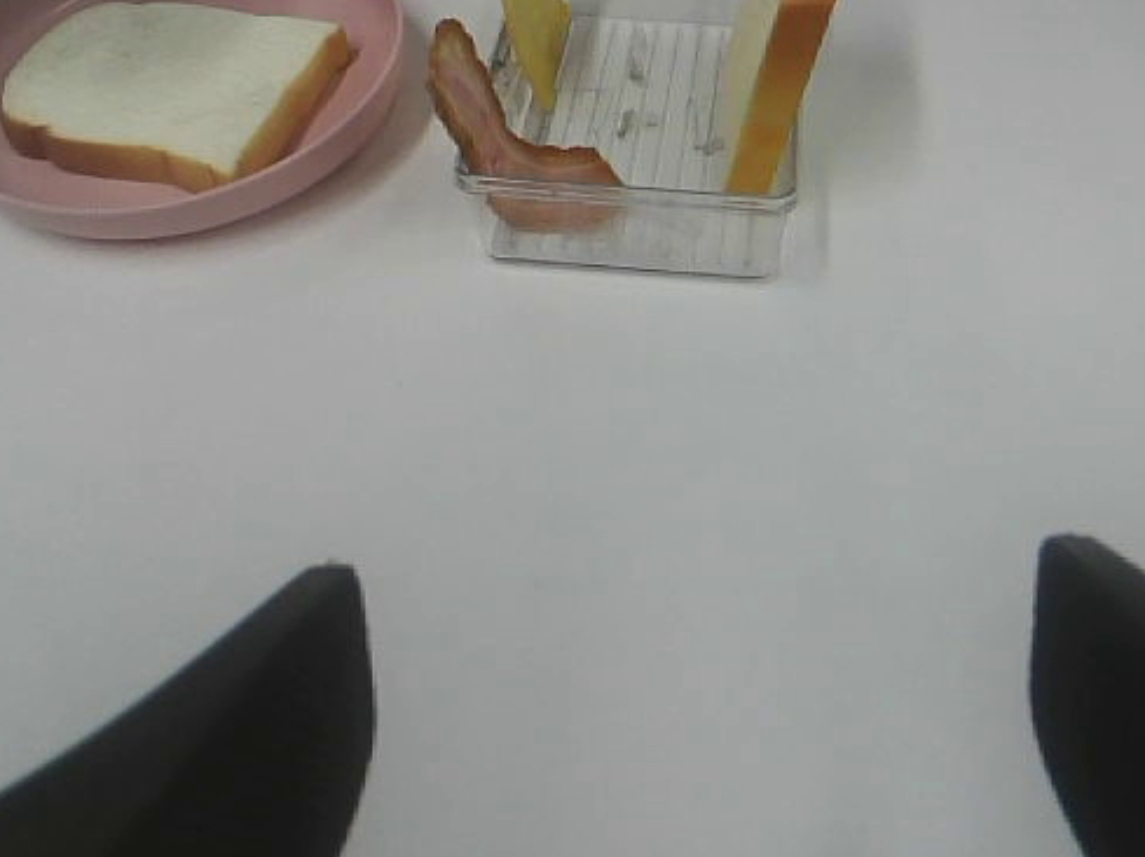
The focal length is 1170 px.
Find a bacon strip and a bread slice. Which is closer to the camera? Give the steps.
Bacon strip: at (462, 90), depth ≈ 44.1 cm
Bread slice: at (186, 94), depth ≈ 50.6 cm
Compare the depths: 44.1 < 50.6
Closer: bacon strip
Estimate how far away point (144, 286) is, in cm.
47.1
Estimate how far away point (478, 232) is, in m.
0.50
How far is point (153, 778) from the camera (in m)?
0.08
